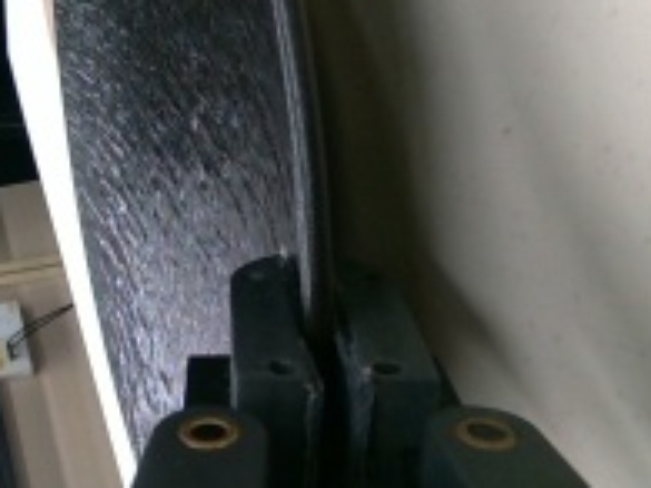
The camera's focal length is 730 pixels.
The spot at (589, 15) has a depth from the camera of 0.10 m.
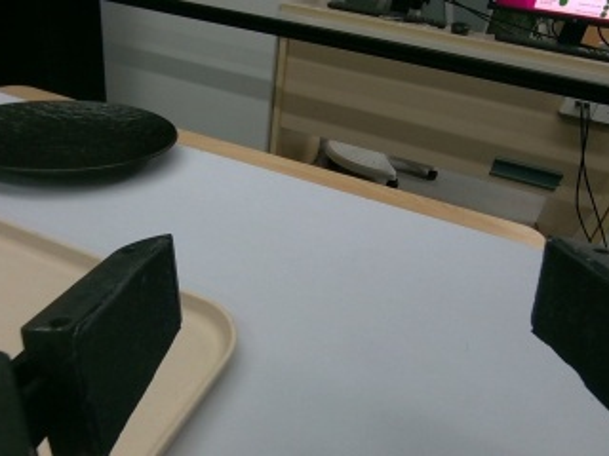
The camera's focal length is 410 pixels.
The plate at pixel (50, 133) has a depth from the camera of 0.44 m.
